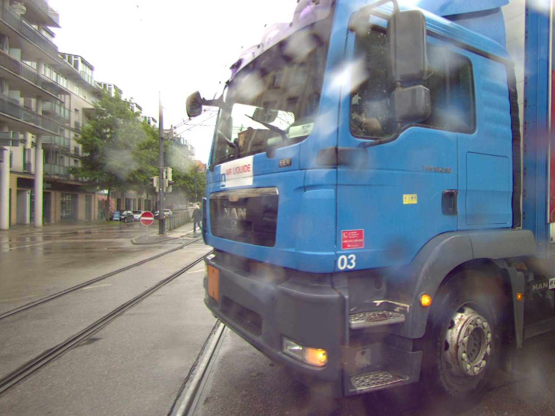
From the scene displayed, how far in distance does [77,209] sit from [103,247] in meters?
31.4

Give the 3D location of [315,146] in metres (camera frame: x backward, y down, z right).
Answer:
(-2.19, -0.36, 0.23)

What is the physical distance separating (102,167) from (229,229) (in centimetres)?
3909

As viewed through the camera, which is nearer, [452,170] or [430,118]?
[430,118]

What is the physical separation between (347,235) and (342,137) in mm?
571

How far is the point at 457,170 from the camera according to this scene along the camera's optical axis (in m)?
2.65

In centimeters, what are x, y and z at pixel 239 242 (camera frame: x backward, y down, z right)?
(-305, 28, -31)

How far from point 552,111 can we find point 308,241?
2593 mm

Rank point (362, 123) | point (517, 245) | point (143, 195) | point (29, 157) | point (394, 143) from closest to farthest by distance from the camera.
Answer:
point (362, 123)
point (394, 143)
point (517, 245)
point (29, 157)
point (143, 195)

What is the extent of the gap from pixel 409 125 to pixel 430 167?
0.52 meters

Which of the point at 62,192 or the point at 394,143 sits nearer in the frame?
the point at 394,143

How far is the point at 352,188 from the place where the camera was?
7.33ft

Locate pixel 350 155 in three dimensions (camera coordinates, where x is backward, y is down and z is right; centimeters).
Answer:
(-220, -31, 45)

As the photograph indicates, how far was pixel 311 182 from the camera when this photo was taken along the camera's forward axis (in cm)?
223

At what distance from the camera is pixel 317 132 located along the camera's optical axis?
220 centimetres

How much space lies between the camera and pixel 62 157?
40.1 meters

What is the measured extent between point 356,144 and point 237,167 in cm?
148

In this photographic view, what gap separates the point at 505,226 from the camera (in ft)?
9.64

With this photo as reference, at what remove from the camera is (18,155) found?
33.0 m

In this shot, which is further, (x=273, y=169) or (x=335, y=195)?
(x=273, y=169)

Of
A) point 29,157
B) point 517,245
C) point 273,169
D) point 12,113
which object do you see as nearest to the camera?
point 273,169

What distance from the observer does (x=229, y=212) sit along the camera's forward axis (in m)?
3.41

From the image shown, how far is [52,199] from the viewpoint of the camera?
37955 mm
